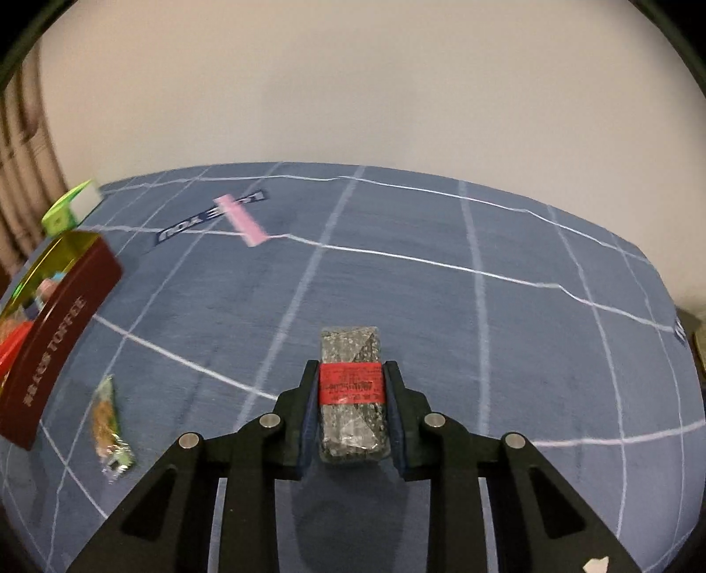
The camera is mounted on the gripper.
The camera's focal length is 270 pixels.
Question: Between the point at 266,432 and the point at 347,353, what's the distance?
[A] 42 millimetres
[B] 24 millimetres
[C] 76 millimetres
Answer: A

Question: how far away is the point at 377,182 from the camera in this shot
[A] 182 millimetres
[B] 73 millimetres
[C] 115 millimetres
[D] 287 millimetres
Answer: D

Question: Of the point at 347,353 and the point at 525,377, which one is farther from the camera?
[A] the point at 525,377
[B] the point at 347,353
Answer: A

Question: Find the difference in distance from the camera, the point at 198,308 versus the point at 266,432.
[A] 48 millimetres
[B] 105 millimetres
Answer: B

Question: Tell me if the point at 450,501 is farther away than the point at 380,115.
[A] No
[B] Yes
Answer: A

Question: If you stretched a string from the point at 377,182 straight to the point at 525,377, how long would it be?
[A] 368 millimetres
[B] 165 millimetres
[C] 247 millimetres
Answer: C

